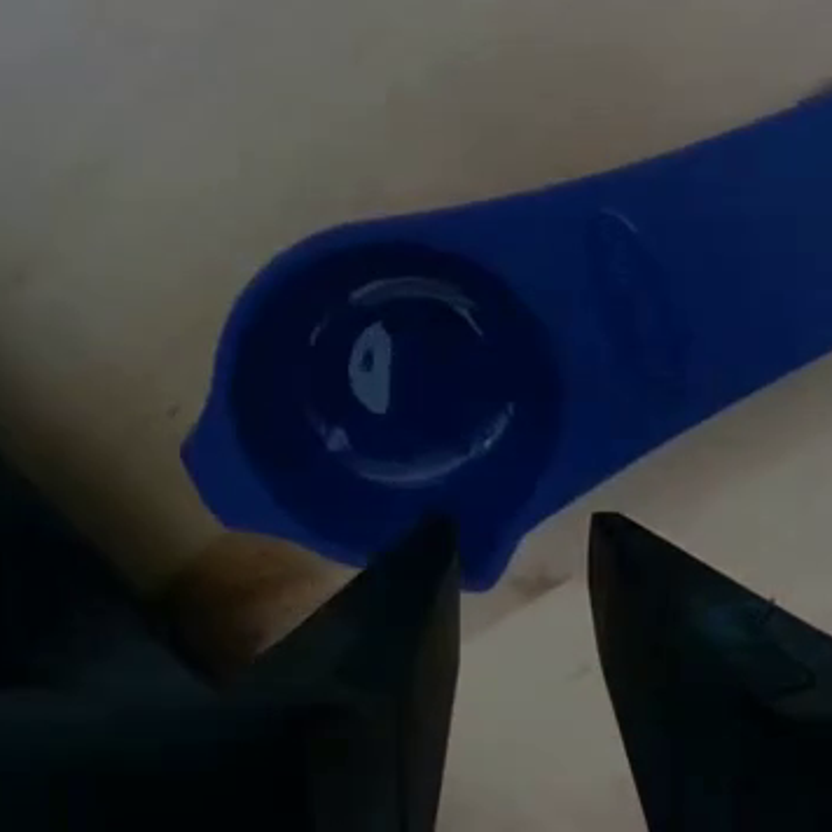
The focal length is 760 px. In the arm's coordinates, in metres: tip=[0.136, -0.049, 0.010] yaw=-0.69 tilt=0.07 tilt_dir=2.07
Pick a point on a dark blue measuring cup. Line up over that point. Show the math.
Dark blue measuring cup: at (414, 400)
Where the gripper would land: (534, 531)
Offset right in the picture: about -0.020 m
Offset up in the picture: about 0.018 m
Picture right, in the arm's axes = (cos(yaw), sin(yaw)) = (cos(-0.69), sin(-0.69)) = (0.771, -0.637)
Picture up, in the arm's axes = (-sin(yaw), cos(yaw)) = (0.637, 0.771)
Move = offset right * picture right + offset up * picture up = -0.020 * (0.771, -0.637) + 0.018 * (0.637, 0.771) = (-0.004, 0.027) m
New position = tip + move = (0.136, -0.049) + (-0.004, 0.027) = (0.132, -0.022) m
Length of the move = sqrt((-0.004)^2 + 0.027^2) = 0.027 m
Lined up before the move (within 0.02 m)? 0.027 >= 0.02, so no
